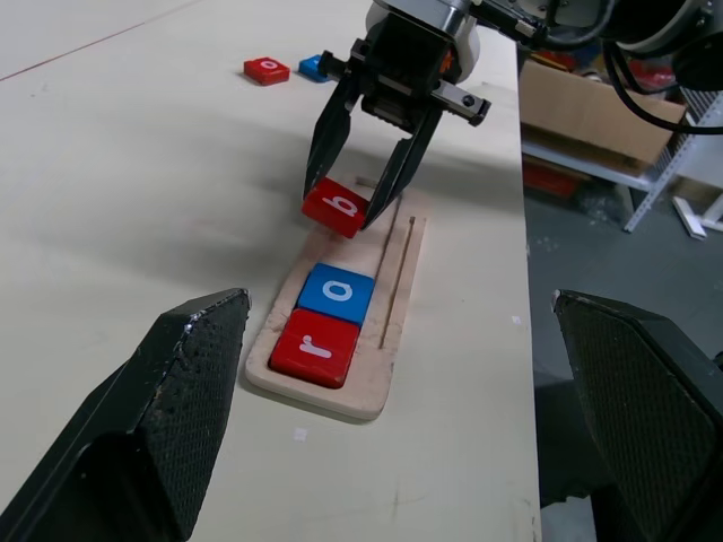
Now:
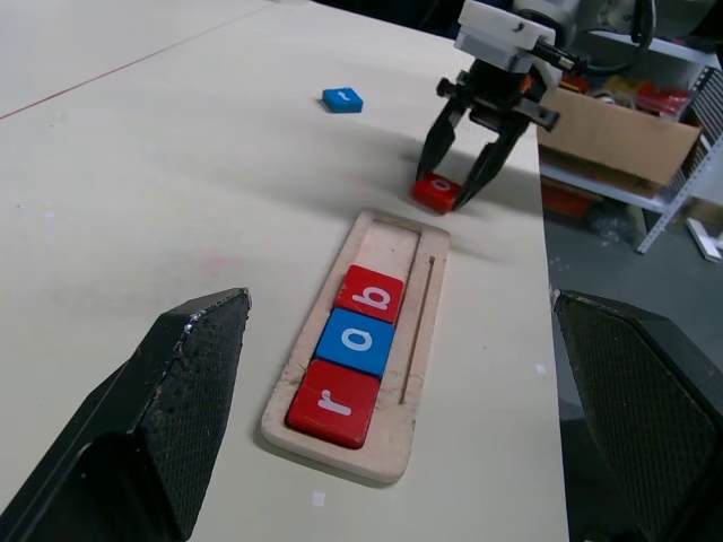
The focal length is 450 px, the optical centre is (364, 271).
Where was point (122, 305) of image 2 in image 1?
[108, 262]
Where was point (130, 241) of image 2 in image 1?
[115, 203]
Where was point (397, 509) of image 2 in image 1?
[375, 442]
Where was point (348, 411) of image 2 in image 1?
[328, 354]
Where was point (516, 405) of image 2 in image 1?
[492, 351]
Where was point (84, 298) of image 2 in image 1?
[70, 256]
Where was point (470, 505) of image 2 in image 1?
[445, 438]
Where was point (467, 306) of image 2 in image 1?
[446, 263]
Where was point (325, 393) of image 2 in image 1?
[307, 338]
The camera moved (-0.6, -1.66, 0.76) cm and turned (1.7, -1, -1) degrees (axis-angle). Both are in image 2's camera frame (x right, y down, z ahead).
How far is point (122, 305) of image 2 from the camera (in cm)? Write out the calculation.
Same point in image 1: (108, 262)
Lens distortion: small
Corrected for the turn = (108, 262) rotated by (-1.7, 1, 1) degrees = (118, 271)
Shift in y = 271 − 305 = -34 px
Pixels from centre = 271 − 271 = 0 px
Depth = (focal length × move down − pixels from centre × move ahead) / shift = (450 × (-1.66) − 0 × 0.76) / (-34) = (-747 − 0) / (-34) = -747 / (-34) = 22.0 cm
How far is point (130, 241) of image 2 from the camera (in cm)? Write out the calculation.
Same point in image 1: (115, 203)
Lens distortion: small
Corrected for the turn = (115, 203) rotated by (-1.7, 1, 1) degrees = (127, 213)
Shift in y = 213 − 241 = -28 px
Pixels from centre = 213 − 271 = -58 px
Depth = (focal length × move down − pixels from centre × move ahead) / shift = (450 × (-1.66) − (-58) × 0.76) / (-28) = (-747 − (-44.08)) / (-28) = -702.92 / (-28) = 25.1 cm
